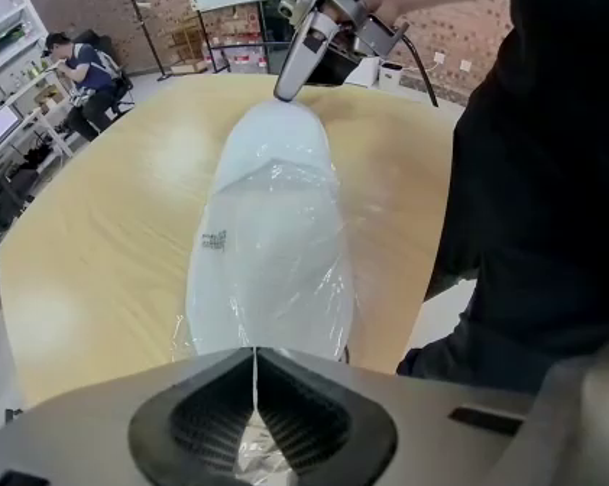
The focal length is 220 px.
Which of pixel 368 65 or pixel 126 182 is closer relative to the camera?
pixel 126 182

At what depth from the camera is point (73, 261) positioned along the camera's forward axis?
16.1 cm

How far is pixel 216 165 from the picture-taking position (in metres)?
0.230

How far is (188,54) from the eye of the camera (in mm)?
2277

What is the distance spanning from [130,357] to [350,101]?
406 mm

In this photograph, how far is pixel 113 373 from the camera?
0.373 ft

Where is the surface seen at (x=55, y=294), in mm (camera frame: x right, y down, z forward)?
(-266, 59, 139)

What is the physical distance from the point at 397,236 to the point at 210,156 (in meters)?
0.222

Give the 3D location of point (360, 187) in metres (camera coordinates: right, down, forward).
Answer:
(0.055, -0.053, 0.212)

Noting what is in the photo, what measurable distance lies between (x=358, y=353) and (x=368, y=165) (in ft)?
0.592

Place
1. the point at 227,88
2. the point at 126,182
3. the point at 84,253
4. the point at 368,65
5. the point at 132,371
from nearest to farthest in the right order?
the point at 132,371
the point at 84,253
the point at 126,182
the point at 227,88
the point at 368,65

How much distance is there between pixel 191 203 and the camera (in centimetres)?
20.2

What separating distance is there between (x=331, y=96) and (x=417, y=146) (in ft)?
0.516

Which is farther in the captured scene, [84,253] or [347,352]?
[84,253]

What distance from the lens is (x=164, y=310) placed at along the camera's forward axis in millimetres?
145

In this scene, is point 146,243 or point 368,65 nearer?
point 146,243

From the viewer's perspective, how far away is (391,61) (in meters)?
1.904

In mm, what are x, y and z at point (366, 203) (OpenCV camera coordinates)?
(58, -36, 202)

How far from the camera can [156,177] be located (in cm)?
22.5

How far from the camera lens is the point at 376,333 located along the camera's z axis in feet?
0.480

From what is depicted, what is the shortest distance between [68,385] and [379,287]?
27.8cm

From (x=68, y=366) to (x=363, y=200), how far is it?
0.316 metres

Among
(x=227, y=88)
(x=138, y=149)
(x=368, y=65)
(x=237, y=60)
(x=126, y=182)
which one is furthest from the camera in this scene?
(x=237, y=60)
